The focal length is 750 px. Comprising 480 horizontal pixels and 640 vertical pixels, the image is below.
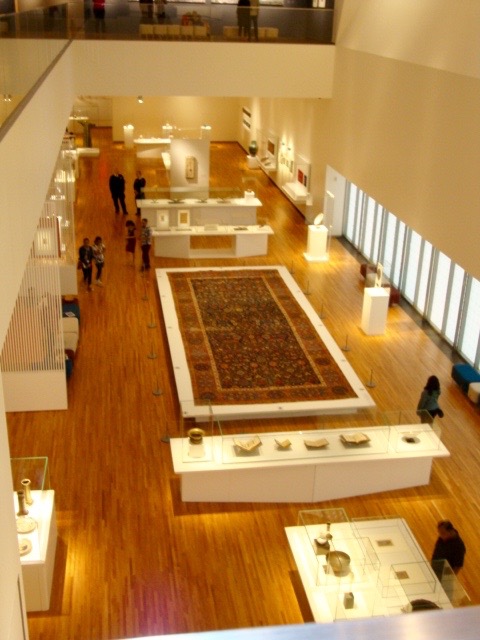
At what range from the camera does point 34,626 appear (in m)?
8.16

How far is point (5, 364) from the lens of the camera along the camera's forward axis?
12594 mm

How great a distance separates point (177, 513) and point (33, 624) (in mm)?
2541

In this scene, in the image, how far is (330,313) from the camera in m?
17.2

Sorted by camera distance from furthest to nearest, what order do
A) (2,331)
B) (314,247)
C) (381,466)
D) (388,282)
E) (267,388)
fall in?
(314,247), (388,282), (267,388), (381,466), (2,331)

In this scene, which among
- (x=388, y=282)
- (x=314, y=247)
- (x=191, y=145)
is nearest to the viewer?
(x=388, y=282)

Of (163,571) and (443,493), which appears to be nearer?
(163,571)

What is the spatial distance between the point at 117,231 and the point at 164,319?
25.0 feet

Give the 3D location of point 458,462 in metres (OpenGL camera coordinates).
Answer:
(3.36, -2.19, -11.55)

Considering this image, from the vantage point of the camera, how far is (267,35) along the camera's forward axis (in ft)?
67.4

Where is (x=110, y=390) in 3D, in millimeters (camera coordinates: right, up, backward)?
(-2328, -1268, -13492)

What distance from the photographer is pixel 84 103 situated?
134 feet

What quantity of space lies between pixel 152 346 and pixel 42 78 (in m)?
6.11

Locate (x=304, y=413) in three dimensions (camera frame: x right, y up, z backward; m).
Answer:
(1.09, -1.58, -12.71)

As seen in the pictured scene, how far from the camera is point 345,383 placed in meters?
13.7

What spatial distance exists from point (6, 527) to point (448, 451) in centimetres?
766

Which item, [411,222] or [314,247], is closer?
[411,222]

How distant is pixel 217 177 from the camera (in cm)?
3094

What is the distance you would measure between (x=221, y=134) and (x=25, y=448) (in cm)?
3009

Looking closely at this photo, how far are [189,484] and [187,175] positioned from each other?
1688cm

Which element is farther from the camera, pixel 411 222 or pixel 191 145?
pixel 191 145

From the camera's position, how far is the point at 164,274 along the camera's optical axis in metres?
19.0

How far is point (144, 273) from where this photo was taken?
1961cm
